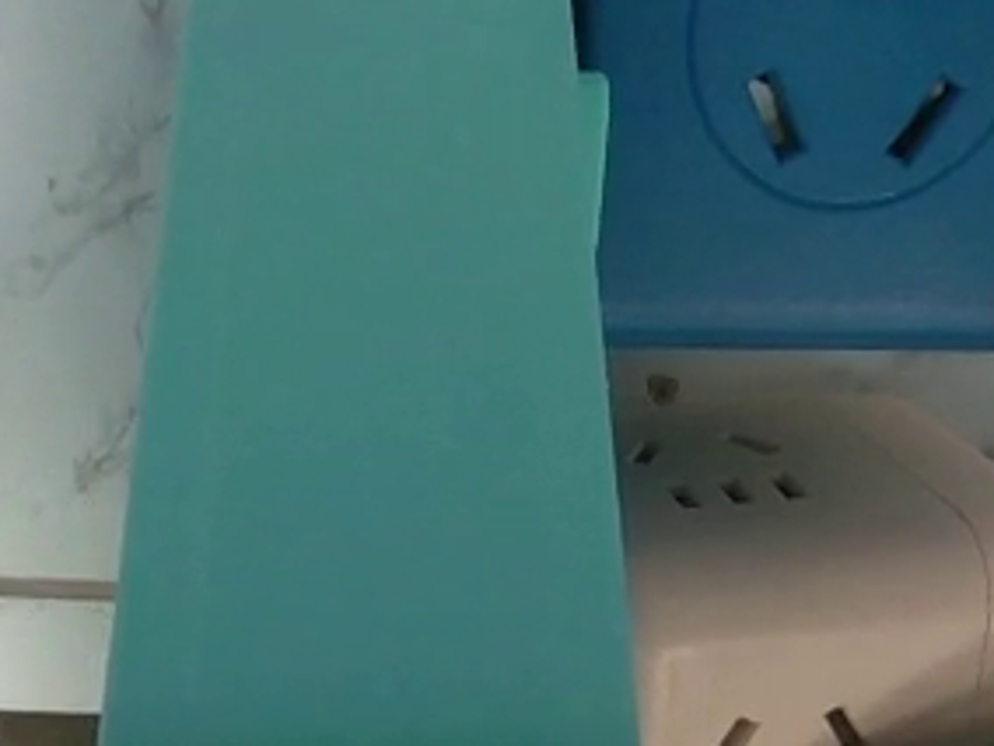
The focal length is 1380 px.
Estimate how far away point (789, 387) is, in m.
0.206
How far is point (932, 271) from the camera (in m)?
0.129
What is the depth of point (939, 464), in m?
0.170
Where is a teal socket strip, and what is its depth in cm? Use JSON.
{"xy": [365, 740], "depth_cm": 8.3}
